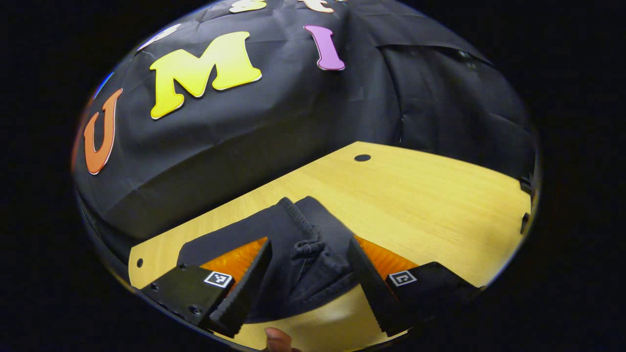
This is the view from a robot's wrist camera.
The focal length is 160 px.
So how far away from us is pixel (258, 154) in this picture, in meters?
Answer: 0.443 m.
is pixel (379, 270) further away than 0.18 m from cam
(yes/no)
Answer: No.
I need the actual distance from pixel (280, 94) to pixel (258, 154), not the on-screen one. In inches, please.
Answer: 8.9 in.
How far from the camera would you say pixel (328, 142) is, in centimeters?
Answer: 58.0 cm.
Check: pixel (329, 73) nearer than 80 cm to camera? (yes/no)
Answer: Yes.
